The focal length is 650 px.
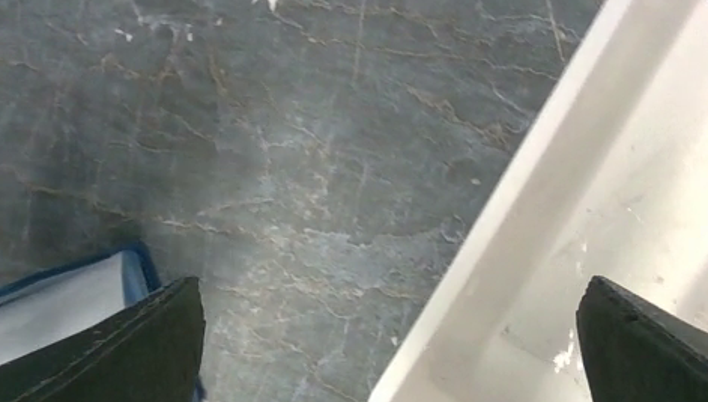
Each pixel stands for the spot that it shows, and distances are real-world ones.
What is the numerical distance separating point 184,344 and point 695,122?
8.25 inches

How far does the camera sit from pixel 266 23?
0.973ft

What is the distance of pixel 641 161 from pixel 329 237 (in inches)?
5.21

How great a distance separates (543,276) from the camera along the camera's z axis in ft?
0.849

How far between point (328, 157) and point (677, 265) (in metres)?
0.150

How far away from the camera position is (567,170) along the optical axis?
254 millimetres

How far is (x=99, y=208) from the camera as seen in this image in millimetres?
315

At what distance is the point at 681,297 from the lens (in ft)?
0.797

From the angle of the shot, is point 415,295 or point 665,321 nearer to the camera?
point 665,321

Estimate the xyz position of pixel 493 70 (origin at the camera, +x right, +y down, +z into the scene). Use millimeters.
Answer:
(59, -55, 270)

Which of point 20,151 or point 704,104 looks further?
point 20,151

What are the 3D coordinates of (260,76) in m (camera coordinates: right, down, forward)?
(-0.041, -0.056, 0.297)

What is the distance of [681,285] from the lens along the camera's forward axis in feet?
0.799

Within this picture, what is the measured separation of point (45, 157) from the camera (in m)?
0.323

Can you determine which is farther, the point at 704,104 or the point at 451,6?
the point at 451,6

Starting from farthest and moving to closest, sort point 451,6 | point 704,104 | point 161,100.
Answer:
point 161,100 > point 451,6 > point 704,104

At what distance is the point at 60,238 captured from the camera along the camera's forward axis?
320 mm

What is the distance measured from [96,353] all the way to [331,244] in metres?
0.187

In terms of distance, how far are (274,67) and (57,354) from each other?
0.212 meters

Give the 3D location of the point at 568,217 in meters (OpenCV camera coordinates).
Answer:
(0.087, 0.007, 0.257)

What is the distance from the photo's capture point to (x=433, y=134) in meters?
0.275

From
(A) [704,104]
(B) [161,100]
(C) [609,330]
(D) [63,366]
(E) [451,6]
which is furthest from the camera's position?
(B) [161,100]

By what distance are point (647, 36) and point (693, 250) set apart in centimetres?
8.5
